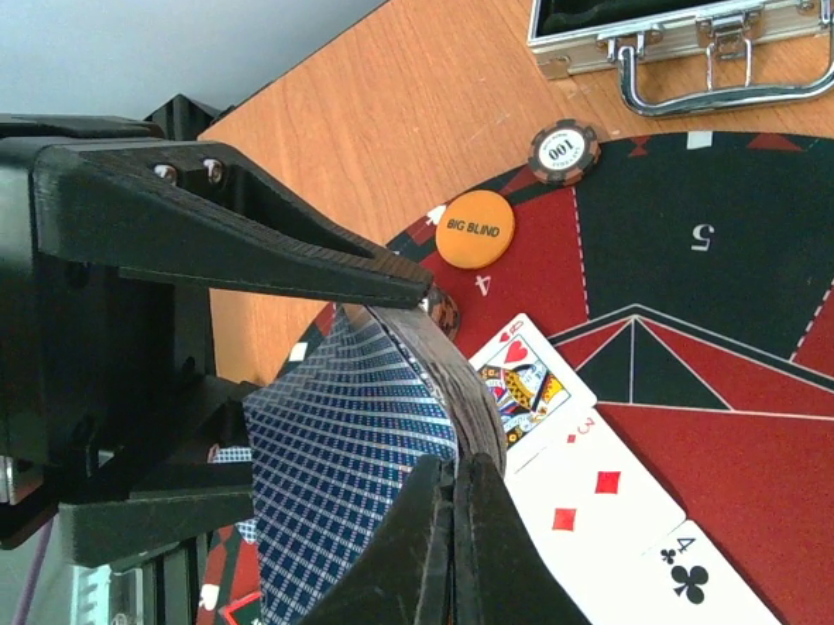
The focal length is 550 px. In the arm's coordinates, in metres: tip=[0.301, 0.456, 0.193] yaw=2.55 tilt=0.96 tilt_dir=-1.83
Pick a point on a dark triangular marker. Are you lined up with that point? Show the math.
Dark triangular marker: at (663, 381)
Going straight down, the gripper lands at: (632, 502)
Gap right in the image ≈ 0.020 m
Gap up in the image ≈ 0.052 m
Image right, in the arm's axes = (cos(yaw), sin(yaw)) = (cos(2.55), sin(2.55)) = (-0.830, 0.558)
Image up, in the arm's axes = (-sin(yaw), cos(yaw)) = (-0.558, -0.830)
Move = gap right × image right + gap up × image up = 0.020 × (-0.830, 0.558) + 0.052 × (-0.558, -0.830) = (-0.046, -0.032) m
New position = tip + move = (0.301, 0.456) + (-0.046, -0.032) = (0.255, 0.424) m
Length of the move = √((-0.046)² + (-0.032)²) = 0.056 m
Lined up (within 0.02 m)? 0.056 ≥ 0.02, so no
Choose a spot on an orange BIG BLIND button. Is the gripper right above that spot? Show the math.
Orange BIG BLIND button: at (474, 233)
Going straight down, the gripper lands at: (632, 502)
Gap right in the image ≈ -0.070 m
Gap up in the image ≈ 0.147 m
Image right, in the arm's axes = (cos(yaw), sin(yaw)) = (cos(2.55), sin(2.55)) = (-0.830, 0.558)
Image up, in the arm's axes = (-sin(yaw), cos(yaw)) = (-0.558, -0.830)
Move = gap right × image right + gap up × image up = -0.070 × (-0.830, 0.558) + 0.147 × (-0.558, -0.830) = (-0.024, -0.161) m
New position = tip + move = (0.301, 0.456) + (-0.024, -0.161) = (0.277, 0.295) m
Length of the move = √((-0.024)² + (-0.161)²) = 0.163 m
Lined up (within 0.02 m)? 0.163 ≥ 0.02, so no
